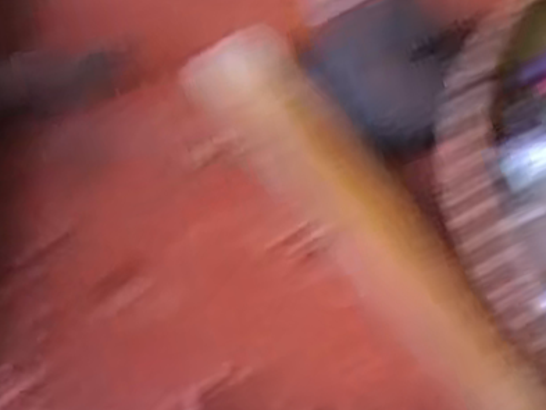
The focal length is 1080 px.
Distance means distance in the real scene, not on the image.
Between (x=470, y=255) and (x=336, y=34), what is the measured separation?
15.6 centimetres

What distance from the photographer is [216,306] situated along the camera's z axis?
23.56 inches

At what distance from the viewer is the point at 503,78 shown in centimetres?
63.6

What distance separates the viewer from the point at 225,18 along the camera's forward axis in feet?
2.239

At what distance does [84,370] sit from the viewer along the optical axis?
577 mm

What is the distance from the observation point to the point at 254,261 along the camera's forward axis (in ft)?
2.006

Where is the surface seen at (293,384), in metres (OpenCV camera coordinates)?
(0.011, 0.094, 0.560)

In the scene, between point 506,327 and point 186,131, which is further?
point 186,131

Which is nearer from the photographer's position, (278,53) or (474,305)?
(474,305)

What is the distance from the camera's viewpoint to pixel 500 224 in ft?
1.962

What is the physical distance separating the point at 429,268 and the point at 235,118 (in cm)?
15.0

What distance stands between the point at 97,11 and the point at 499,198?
284 millimetres

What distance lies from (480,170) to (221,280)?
0.527ft

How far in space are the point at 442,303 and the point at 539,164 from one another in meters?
0.103

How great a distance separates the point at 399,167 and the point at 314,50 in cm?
9.0

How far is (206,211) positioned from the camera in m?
0.630

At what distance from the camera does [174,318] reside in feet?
1.952

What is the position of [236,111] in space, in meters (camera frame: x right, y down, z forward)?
(-0.021, -0.056, 0.650)

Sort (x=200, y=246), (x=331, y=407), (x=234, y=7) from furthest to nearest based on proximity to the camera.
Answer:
(x=234, y=7) → (x=200, y=246) → (x=331, y=407)

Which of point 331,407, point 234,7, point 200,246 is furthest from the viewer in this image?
point 234,7

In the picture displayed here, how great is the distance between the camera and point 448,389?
0.544 meters

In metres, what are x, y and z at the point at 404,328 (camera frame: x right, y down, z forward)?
(0.071, 0.067, 0.574)
